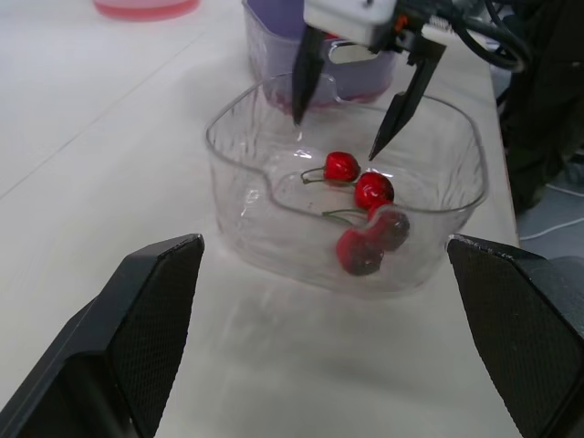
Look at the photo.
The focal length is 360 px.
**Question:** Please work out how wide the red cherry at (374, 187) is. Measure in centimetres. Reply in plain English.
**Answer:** The width across the red cherry at (374, 187) works out to 2.9cm.

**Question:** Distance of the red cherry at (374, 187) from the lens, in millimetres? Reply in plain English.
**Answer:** Looking through the camera, the red cherry at (374, 187) is about 272mm away.

